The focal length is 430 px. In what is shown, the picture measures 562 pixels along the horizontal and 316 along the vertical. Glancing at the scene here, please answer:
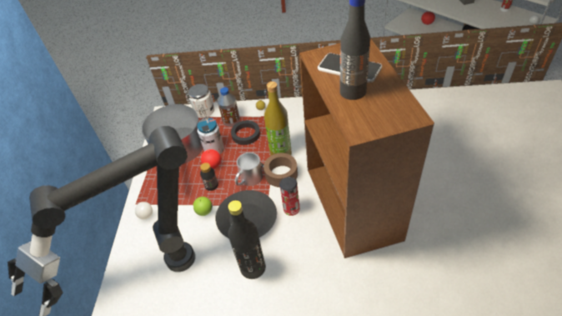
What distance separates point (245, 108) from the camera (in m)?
1.696

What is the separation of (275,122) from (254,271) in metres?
0.463

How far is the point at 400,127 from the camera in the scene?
904mm

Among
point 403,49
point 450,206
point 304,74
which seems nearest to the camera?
point 304,74

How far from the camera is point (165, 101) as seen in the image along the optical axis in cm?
189.0

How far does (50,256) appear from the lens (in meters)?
1.031

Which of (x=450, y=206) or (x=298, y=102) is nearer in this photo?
(x=450, y=206)

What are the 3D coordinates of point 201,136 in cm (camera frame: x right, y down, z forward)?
(-27.0, -7.3, 146.1)

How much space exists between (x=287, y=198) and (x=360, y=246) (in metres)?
0.249

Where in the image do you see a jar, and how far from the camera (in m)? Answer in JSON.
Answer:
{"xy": [201, 100], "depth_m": 1.612}

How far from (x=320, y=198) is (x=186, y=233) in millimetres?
433

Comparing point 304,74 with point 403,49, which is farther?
point 403,49

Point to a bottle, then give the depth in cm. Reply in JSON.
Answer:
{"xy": [245, 243], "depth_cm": 106.2}

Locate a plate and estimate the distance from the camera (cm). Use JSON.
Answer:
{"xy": [253, 210], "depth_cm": 135.4}

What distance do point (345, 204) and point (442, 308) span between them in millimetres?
381

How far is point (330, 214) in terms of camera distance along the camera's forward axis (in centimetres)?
131.5

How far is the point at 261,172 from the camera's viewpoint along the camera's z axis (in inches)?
55.97

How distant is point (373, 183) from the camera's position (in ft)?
3.264

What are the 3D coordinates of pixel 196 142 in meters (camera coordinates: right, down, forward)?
(-0.297, -0.052, 1.508)

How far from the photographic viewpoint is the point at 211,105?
165.9 cm
